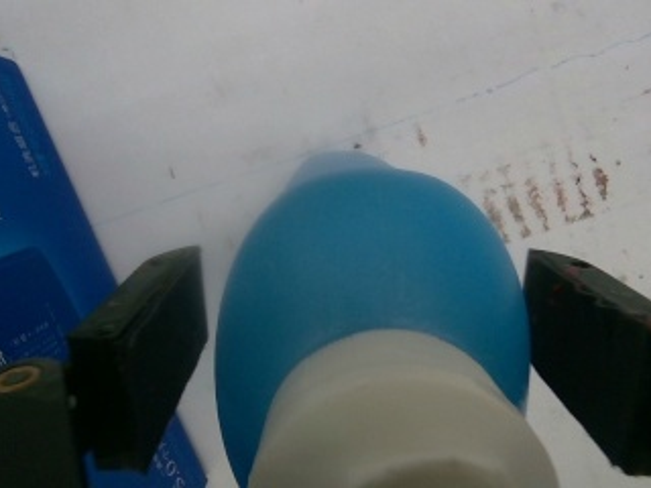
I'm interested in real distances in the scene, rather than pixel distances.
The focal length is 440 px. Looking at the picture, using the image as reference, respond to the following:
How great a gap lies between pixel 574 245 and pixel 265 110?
17.3cm

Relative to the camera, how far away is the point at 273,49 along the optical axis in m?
0.209

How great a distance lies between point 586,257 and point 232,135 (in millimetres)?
194

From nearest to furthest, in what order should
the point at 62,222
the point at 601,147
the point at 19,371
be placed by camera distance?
the point at 19,371 → the point at 62,222 → the point at 601,147

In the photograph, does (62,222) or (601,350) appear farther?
(62,222)

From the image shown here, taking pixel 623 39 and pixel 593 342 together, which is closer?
pixel 593 342

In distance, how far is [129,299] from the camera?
0.075 meters

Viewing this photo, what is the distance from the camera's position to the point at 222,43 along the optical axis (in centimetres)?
20.8

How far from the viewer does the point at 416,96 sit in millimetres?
215

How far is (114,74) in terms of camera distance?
0.210 meters

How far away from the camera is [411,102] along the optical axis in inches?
8.47

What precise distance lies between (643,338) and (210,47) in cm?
20.5

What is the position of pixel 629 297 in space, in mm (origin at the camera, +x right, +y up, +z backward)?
(53, -9, -77)

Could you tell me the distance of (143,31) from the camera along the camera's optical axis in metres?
0.207

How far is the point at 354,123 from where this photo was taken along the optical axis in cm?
21.6

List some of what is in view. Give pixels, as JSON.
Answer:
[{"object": "blue bottle", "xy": [375, 253]}]

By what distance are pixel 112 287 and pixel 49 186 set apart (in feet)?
0.191

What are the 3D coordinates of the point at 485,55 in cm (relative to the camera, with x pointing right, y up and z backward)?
(7.6, 9.0, -21.2)
